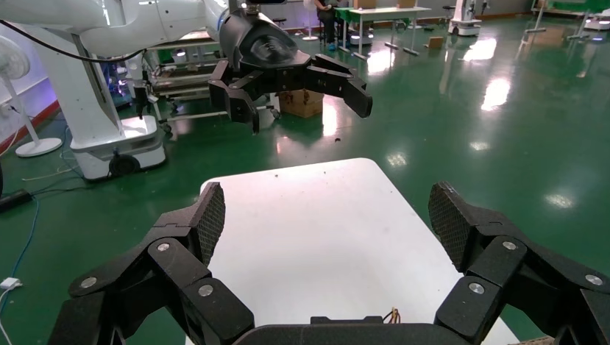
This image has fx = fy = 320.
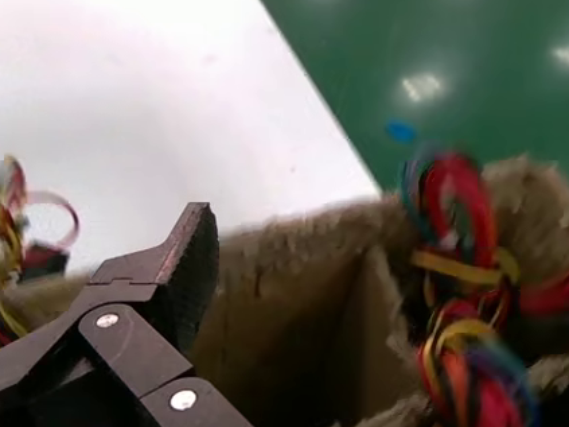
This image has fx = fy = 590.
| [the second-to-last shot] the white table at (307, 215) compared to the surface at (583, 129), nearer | white table at (307, 215) |
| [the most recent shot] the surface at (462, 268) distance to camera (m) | 0.24 |
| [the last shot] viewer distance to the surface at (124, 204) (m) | 0.56 |
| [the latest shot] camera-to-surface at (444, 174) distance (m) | 0.24 |
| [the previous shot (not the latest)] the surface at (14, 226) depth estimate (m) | 1.90 |
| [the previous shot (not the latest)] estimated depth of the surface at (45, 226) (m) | 1.89 |
